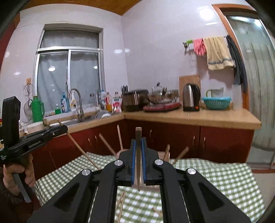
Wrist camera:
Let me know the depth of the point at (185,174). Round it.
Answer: 0.06 m.
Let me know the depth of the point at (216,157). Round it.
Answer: 0.49 m.
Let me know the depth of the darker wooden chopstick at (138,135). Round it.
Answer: 0.11 m.
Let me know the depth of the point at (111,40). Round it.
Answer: 1.47 m.
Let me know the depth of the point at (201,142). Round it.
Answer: 0.56 m.
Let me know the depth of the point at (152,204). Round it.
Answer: 0.26 m.
